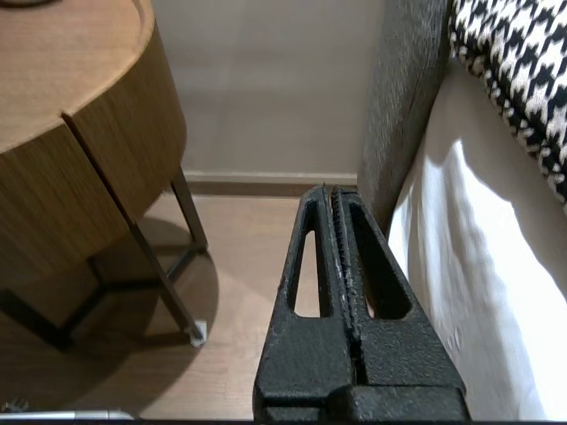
* **viewer distance to pixel [539, 84] (inches):** 9.1
* **pixel [460, 36] distance to camera (inches):** 12.5
* **point-to-point distance pixel [172, 147]–pixel [529, 45] (inches):** 14.7
* **sensor-to-pixel [529, 45] distance (inches):** 9.6
* **pixel [258, 334] z-depth (inches):** 32.9
* **camera-to-pixel [538, 23] distance (inches):** 9.6
